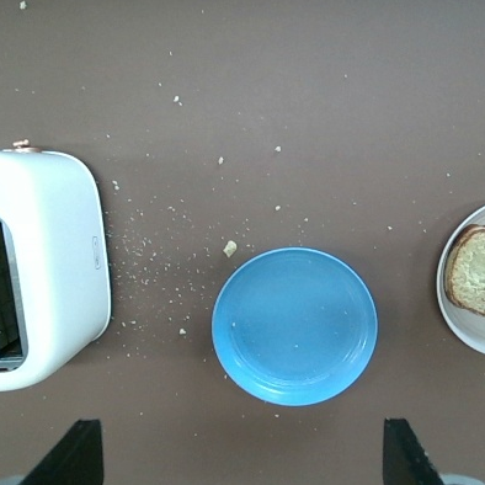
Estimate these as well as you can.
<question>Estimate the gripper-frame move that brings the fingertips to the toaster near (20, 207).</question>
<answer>left: 8.3 inches, then up: 3.0 inches, then forward: 10.0 inches</answer>
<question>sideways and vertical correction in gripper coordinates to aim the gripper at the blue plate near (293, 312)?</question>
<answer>right: 1.3 inches, then down: 2.0 inches</answer>
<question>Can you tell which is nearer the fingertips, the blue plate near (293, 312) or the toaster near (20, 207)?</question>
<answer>the toaster</answer>
